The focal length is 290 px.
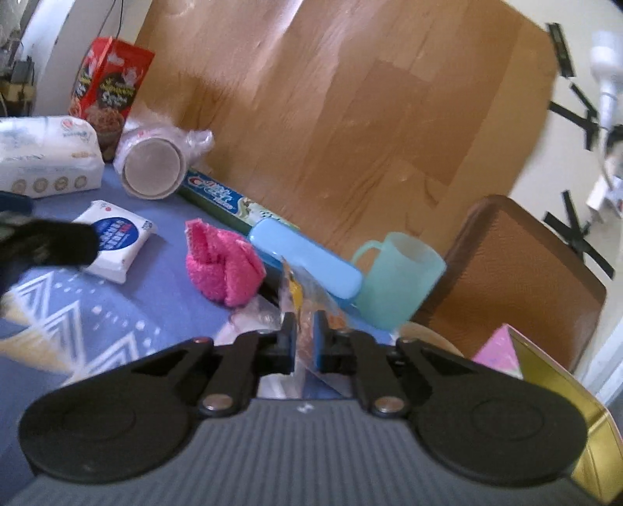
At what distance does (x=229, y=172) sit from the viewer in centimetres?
44.5

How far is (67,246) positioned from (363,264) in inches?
11.95

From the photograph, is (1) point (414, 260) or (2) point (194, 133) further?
(2) point (194, 133)

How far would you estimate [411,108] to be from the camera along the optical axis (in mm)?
343

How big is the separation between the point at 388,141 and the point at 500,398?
373 mm

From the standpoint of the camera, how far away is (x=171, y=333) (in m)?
0.173

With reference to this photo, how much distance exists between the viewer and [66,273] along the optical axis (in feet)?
0.519

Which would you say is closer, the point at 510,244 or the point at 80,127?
the point at 80,127

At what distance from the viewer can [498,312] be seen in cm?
33.9

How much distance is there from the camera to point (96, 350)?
12.9 cm

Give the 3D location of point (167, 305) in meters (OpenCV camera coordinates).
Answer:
(-0.098, 0.040, 0.194)

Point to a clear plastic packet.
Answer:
[300, 311]

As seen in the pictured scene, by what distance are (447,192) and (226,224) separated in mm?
305

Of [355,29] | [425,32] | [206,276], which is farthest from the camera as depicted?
[355,29]

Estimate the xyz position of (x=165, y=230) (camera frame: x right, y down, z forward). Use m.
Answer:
(-0.145, -0.021, 0.285)

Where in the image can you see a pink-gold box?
(545, 370)

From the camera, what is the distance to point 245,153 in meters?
0.431

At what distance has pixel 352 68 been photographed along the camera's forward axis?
351mm

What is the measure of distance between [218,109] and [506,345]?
0.519 metres
